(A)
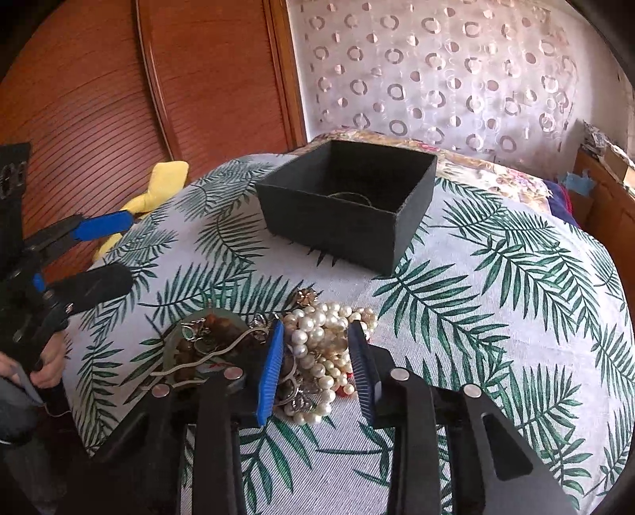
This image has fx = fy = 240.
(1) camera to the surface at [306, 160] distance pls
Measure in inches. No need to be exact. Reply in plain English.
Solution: I'd say 9 in.
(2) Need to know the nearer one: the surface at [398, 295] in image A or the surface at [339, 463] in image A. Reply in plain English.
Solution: Looks like the surface at [339, 463] in image A.
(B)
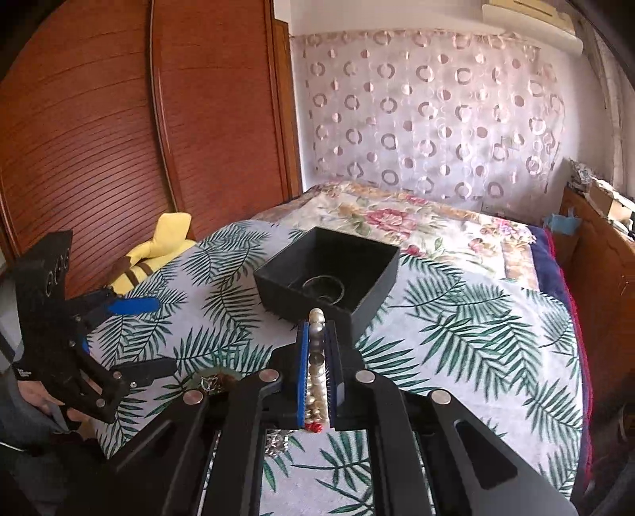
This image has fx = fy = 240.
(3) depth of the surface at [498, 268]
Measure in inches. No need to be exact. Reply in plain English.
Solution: Looks like 29 in.
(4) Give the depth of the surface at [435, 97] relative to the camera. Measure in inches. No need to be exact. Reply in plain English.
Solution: Estimated at 55 in.
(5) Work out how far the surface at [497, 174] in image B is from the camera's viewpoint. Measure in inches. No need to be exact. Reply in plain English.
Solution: Close to 57 in.
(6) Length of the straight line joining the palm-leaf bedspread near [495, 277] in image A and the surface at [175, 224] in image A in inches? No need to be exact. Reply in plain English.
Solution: Best guess: 14 in.
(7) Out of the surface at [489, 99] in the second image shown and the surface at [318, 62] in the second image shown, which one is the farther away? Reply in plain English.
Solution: It's the surface at [318, 62] in the second image shown.
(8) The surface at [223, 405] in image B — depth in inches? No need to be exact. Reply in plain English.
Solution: About 3 in from the camera.
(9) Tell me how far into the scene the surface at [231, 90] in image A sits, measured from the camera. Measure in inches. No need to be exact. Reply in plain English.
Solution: Somewhere near 32 in.
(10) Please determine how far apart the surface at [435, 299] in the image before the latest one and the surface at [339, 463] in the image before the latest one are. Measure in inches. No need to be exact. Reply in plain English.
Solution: It comes to 5 in.
